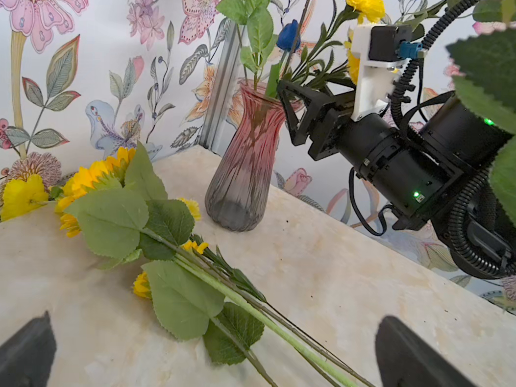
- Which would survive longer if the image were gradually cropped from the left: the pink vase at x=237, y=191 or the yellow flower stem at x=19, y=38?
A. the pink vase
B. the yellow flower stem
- A
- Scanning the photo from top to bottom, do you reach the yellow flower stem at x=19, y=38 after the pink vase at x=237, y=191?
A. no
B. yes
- A
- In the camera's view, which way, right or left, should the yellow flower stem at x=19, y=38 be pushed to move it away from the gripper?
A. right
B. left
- B
